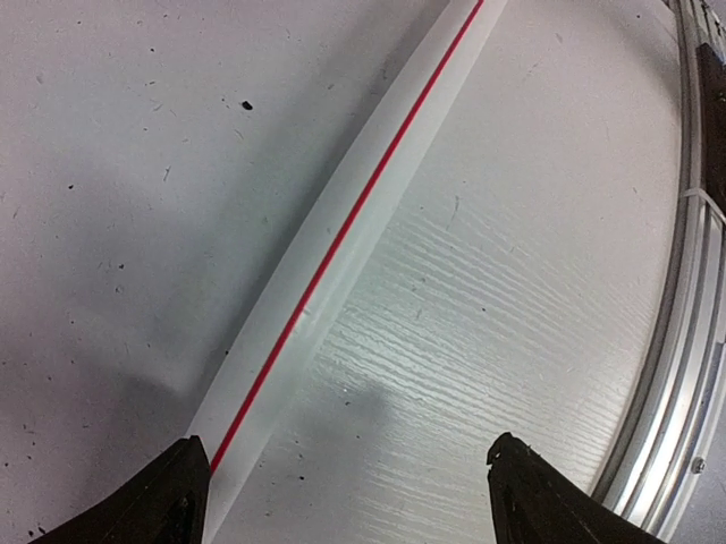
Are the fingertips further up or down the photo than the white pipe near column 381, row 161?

Down.

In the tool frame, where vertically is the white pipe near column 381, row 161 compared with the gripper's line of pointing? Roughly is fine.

Up: 2 in.

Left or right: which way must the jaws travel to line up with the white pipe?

Right.

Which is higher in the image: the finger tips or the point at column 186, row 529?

The finger tips.

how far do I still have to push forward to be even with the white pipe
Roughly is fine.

4 in.

